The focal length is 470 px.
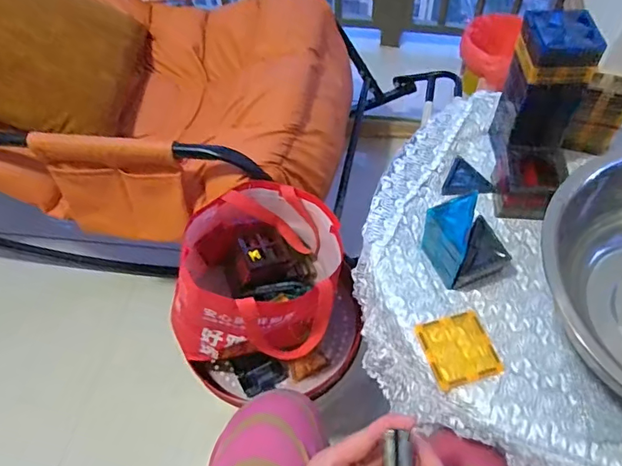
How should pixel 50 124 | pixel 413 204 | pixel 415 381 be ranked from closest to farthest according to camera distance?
pixel 415 381, pixel 413 204, pixel 50 124

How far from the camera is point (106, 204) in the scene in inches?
38.62

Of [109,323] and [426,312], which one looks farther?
[109,323]

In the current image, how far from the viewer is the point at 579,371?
0.497 m

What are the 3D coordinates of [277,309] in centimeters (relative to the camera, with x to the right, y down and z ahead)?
(-4.5, 10.9, 67.0)

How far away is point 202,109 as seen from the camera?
112.1cm

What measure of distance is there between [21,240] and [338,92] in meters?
0.956

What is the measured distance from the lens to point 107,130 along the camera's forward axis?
1057 mm

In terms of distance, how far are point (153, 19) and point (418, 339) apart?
1.162 m

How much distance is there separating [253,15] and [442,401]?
3.328 feet

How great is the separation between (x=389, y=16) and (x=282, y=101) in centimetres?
96.2

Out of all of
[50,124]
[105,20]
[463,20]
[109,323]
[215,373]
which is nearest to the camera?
[215,373]

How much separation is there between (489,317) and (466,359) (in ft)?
0.222

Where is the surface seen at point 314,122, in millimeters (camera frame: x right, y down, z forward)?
(11, -236, 1007)

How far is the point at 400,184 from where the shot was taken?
2.171 ft

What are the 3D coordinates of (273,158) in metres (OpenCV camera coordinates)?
(-0.069, -0.143, 0.906)

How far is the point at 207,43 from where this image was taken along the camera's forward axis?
3.937ft

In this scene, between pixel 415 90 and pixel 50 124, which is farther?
pixel 415 90

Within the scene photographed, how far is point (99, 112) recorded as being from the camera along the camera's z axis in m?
1.035

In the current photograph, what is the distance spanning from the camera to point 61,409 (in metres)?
1.222

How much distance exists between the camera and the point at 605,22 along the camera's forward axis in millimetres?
873

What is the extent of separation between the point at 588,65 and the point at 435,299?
0.335 metres

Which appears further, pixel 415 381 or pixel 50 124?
pixel 50 124
